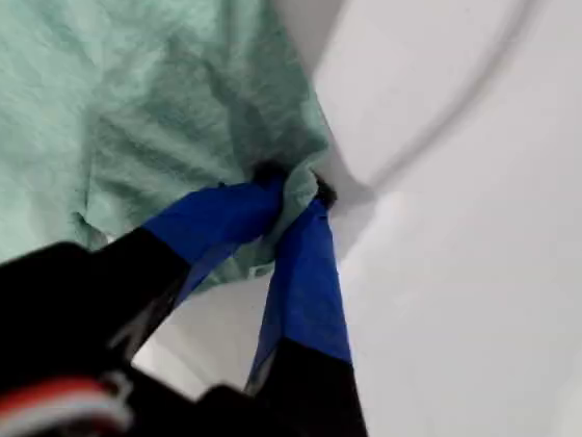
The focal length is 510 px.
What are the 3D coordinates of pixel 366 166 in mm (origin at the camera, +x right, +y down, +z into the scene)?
(24, -16, 160)

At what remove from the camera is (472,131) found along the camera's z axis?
0.147 metres

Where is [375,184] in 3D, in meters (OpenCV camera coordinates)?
(0.027, -0.011, 0.162)

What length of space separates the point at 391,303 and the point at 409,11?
3.91 inches

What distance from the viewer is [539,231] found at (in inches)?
6.22

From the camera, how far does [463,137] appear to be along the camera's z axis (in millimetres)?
148

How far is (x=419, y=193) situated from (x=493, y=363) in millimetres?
77

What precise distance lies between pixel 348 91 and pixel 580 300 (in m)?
0.101

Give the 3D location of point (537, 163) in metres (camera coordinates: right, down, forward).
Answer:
(0.070, -0.016, 0.147)

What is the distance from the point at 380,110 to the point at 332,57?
2.1 cm

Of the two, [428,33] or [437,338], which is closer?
[428,33]

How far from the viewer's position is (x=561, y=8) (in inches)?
4.99

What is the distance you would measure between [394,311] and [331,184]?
0.056m

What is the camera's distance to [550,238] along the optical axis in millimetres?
158

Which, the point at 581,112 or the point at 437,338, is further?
the point at 437,338

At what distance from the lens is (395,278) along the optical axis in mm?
180

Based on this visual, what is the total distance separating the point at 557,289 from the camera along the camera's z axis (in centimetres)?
16.7

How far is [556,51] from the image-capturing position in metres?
0.132

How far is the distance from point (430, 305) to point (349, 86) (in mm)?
84

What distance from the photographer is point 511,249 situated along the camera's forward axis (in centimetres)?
16.4
